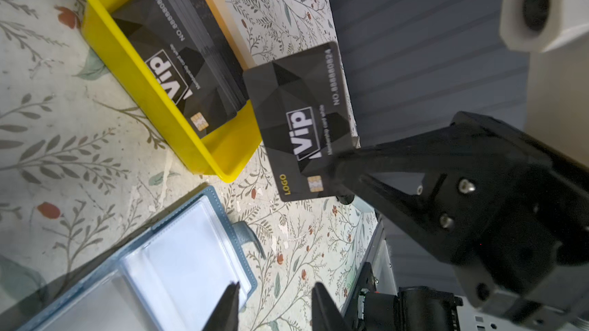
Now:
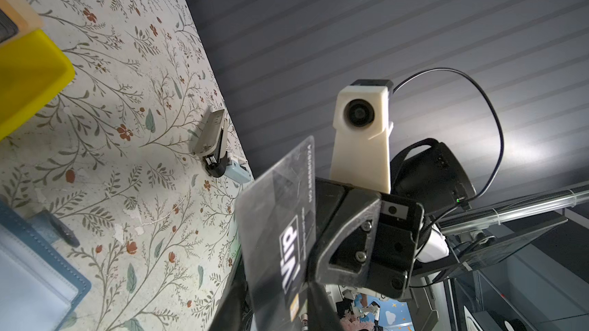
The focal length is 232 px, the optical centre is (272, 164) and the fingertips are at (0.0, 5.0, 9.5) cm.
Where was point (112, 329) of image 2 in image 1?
[263, 324]
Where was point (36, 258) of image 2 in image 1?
[234, 255]
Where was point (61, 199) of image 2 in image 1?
[247, 211]
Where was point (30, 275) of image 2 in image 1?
[230, 267]
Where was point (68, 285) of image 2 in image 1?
[246, 280]
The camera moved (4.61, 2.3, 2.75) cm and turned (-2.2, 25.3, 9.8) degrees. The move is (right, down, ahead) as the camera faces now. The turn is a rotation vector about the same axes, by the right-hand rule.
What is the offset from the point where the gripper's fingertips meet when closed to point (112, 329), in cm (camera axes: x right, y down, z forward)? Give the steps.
In image 1: (263, 324)
Lens distortion: small
Corrected for the turn = (263, 324) rotated by (2.2, -25.3, -9.8) degrees = (184, 334)
Parallax in x = 184 − 112 = 72 px
Pixels from centre = 184 − 272 = -88 px
Depth = (focal length × move right − pixels from centre × move ahead) / parallax = (232 × 4.61 − (-88) × 2.75) / 72 = (1069.52 − (-242)) / 72 = 1311.52 / 72 = 18.2 cm
Right of the camera ≈ -12.6 cm
Down from the camera ≈ 12.2 cm
From the fingertips = (right, down, depth) − fingertips = (-12.6, 12.2, 18.2) − (0.0, 5.0, 9.5) = (-12.6, 7.2, 8.7) cm
Between the fingers? no
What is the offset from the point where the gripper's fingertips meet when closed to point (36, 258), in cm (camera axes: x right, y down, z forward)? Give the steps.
In image 1: (234, 255)
Lens distortion: small
Corrected for the turn = (234, 255) rotated by (2.2, -25.3, -9.8) degrees = (134, 275)
Parallax in x = 134 − 36 = 98 px
Pixels from centre = 134 − 272 = -138 px
Depth = (focal length × move right − pixels from centre × move ahead) / parallax = (232 × 4.61 − (-138) × 2.75) / 98 = (1069.52 − (-379.5)) / 98 = 1449.02 / 98 = 14.8 cm
Right of the camera ≈ -15.2 cm
Down from the camera ≈ 5.7 cm
From the fingertips = (right, down, depth) − fingertips = (-15.2, 5.7, 14.8) − (0.0, 5.0, 9.5) = (-15.2, 0.7, 5.3) cm
Between the fingers? no
